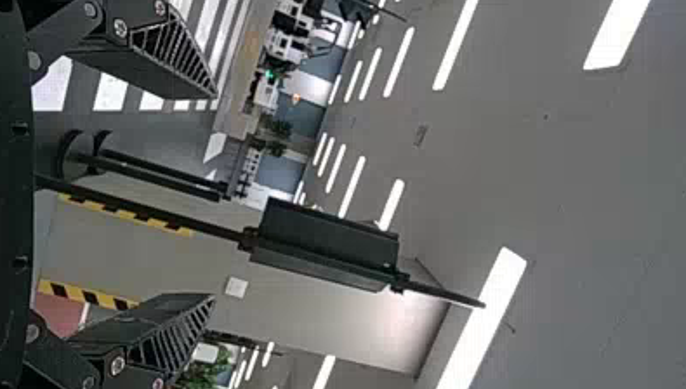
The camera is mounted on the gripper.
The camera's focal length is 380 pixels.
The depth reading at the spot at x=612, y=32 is 2.10m.
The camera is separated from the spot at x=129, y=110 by 2.86m.
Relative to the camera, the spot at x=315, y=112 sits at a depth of 10.94m.
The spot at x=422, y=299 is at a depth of 2.71m.
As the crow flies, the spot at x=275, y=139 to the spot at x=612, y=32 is 9.39m.
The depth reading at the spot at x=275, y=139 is 10.80m.
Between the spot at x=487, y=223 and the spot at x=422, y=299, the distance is 0.72m.
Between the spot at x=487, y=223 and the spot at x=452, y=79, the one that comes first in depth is the spot at x=487, y=223.
